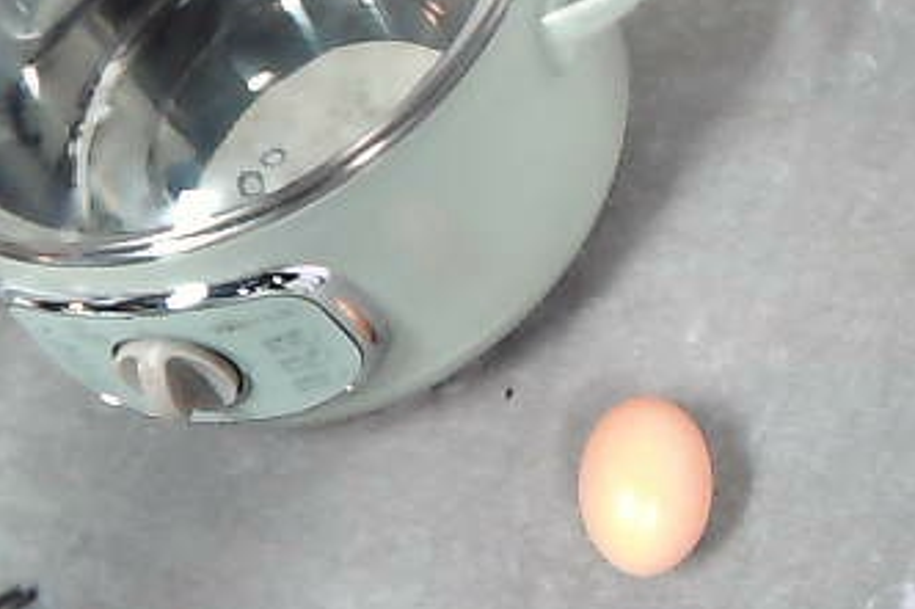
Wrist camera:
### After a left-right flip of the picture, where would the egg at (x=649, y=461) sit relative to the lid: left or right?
left

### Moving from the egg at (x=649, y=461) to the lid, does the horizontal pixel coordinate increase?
no

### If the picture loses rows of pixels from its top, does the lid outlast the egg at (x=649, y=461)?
no

